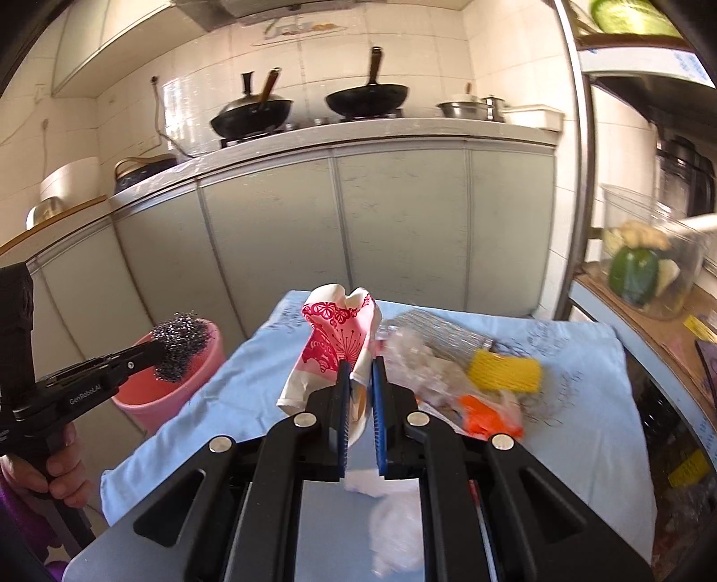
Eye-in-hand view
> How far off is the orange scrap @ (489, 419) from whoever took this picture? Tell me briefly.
The orange scrap @ (489, 419) sits about 180 mm away.
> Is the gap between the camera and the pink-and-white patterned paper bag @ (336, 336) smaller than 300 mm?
yes
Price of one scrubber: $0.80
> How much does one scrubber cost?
One scrubber costs $0.80.
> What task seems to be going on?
Grippers seem to be picking up items from a cluttered table, perhaps to clear it.
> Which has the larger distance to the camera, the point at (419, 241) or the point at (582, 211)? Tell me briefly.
Probably the point at (419, 241).
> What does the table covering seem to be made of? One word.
Fabric
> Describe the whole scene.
This is a kitchen with pale tiled walls, a long counter with dark pans on top, and light cabinet doors below. In front is a table with a blue cover holding crumpled plastic, a yellow item and other clutter. A black gripper holds a pink-and-white patterned item, while another at the left holds a shiny, wiry scrubber near a pink bin.
